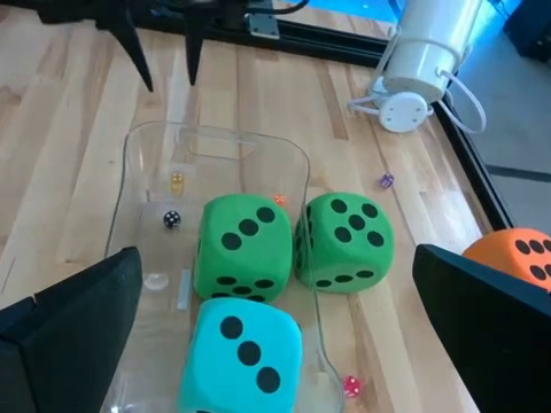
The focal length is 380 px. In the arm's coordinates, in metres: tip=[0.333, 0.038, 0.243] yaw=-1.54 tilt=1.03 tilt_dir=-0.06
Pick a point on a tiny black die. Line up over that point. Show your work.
Tiny black die: at (169, 220)
Spot straight below the gripper: (226, 395)
Gap right in the picture ≈ -0.062 m
Gap up in the picture ≈ 0.178 m
Picture right, in the arm's axes = (cos(yaw), sin(yaw)) = (cos(-1.54), sin(-1.54)) = (0.031, -1.000)
Picture up, in the arm's axes = (-sin(yaw), cos(yaw)) = (1.000, 0.031)
Move = gap right × picture right + gap up × picture up = -0.062 × (0.031, -1.000) + 0.178 × (1.000, 0.031) = (0.176, 0.068) m
Target = tip + move = (0.333, 0.038) + (0.176, 0.068) = (0.509, 0.106) m
Length of the move = √(0.176² + 0.068²) = 0.189 m
Already lined up (within 0.02 m)? 0.189 ≥ 0.02, so no
